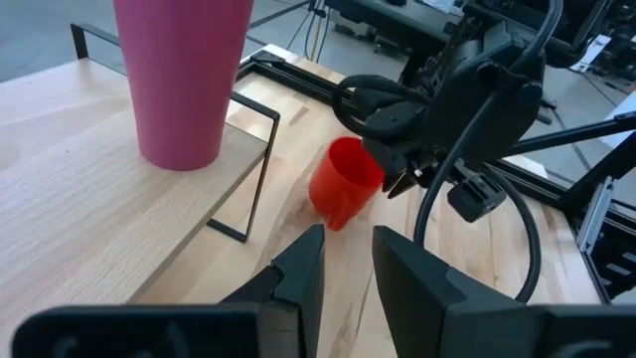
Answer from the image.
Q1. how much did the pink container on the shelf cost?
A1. Can't tell from the photo.

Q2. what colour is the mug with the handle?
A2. The mug is red.

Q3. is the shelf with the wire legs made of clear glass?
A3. No, it looks like light wood.

Q4. What's the spatial distance between the shelf located at [70, 210] and the magenta tumbler located at [184, 70]? Give it in centimeters.
A4. 10.8 centimetres

Q5. Less than 9 centimetres between the lens and the shelf located at [70, 210]? Reply YES or NO.
A5. NO

Q6. What's the distance from my viewpoint to the spot at [332, 310]? Give it in centimeters.
A6. 36.8 centimetres

Q7. What is the depth value of the spot at [525, 59]? Give it in centimeters.
A7. 19.2 centimetres

